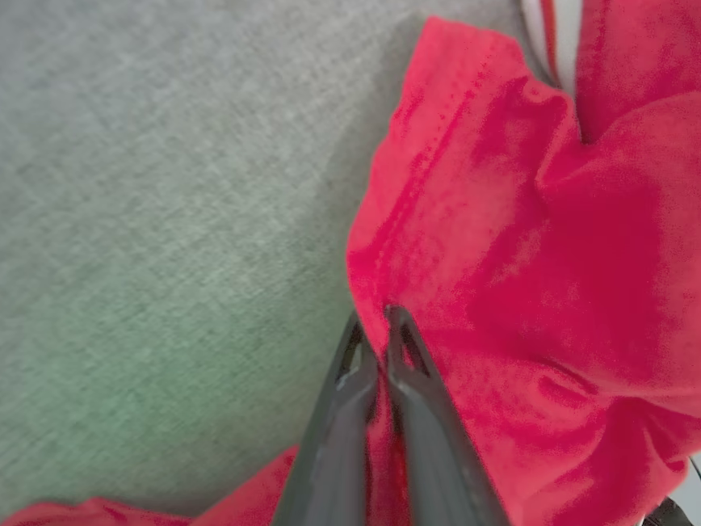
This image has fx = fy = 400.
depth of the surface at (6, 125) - 79 millimetres.
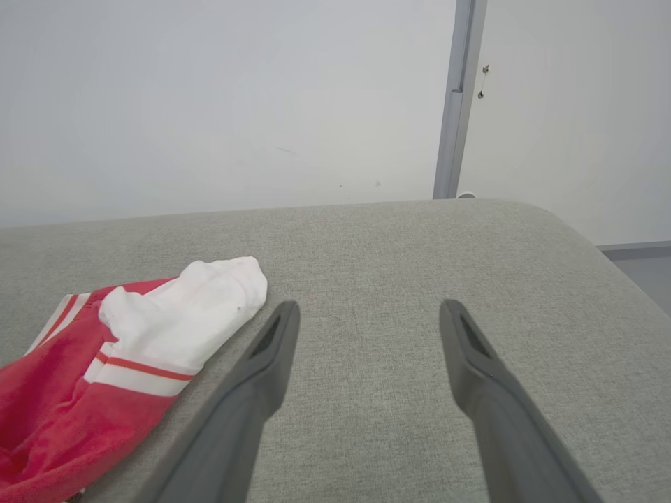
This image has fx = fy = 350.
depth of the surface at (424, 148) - 575 millimetres.
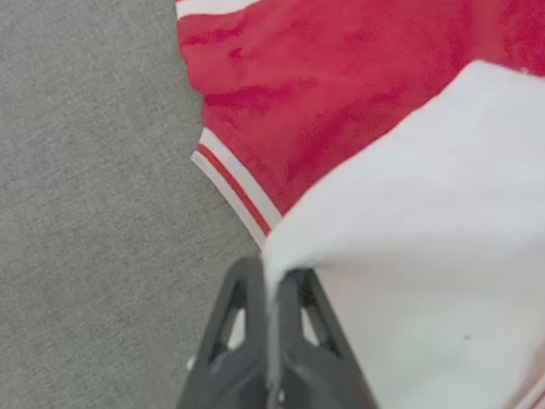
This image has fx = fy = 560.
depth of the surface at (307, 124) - 220 millimetres.
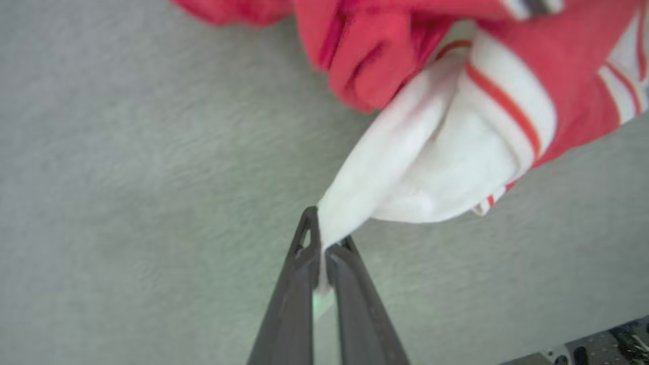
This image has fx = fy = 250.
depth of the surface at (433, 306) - 140 millimetres.
